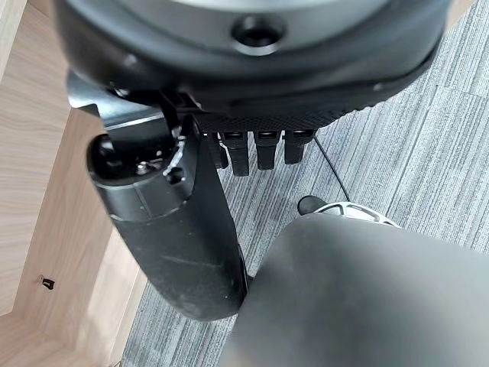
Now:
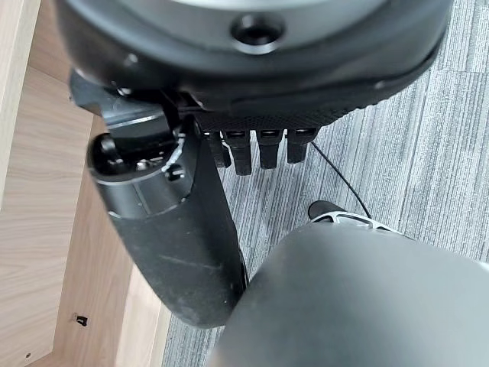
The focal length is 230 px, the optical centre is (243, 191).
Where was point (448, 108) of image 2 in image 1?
[446, 126]
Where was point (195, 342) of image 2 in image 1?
[167, 317]
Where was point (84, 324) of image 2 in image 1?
[50, 287]
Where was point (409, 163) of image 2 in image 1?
[400, 172]
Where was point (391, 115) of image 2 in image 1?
[393, 123]
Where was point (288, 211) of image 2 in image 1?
[278, 201]
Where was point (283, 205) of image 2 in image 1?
[275, 195]
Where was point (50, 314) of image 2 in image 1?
[14, 273]
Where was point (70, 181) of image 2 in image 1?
[50, 135]
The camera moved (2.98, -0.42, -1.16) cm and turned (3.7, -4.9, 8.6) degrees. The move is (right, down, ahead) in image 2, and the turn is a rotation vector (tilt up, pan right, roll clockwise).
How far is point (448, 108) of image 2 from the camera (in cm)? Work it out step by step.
Match in image 1: (446, 126)
Lens distortion: small
With the camera's turn undone = (446, 126) rotated by (-3.7, 4.9, -8.6) degrees = (467, 104)
Disparity in x = 467 - 448 = 19 px
Pixels from centre = 467 - 243 = 224 px
Depth = (focal length * move right - pixels from centre * move ahead) / disparity = (230 * 2.98 - 224 * (-1.16)) / 19 = (685.4 - (-259.84)) / 19 = 945.24 / 19 = 49.7 cm
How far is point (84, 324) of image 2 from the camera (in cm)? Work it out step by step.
Match in image 1: (50, 287)
Lens distortion: small
With the camera's turn undone = (50, 287) rotated by (-3.7, 4.9, -8.6) degrees = (92, 324)
Disparity in x = 92 - 84 = 8 px, too small to triangulate
Estimated depth ≈ 59.5 cm
